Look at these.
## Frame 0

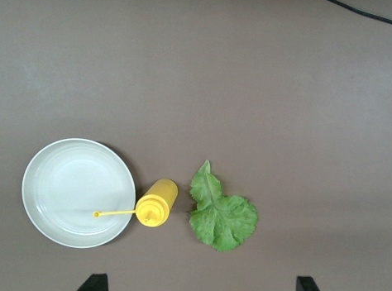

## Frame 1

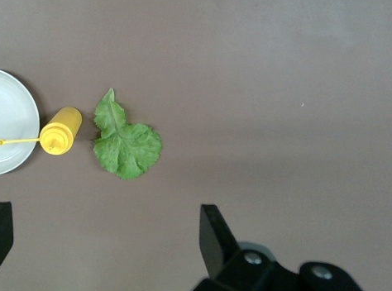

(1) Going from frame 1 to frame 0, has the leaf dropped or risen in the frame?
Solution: dropped
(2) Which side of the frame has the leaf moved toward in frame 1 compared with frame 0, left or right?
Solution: left
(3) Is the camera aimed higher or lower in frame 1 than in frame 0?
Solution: lower
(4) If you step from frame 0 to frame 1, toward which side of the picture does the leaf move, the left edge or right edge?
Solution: left edge
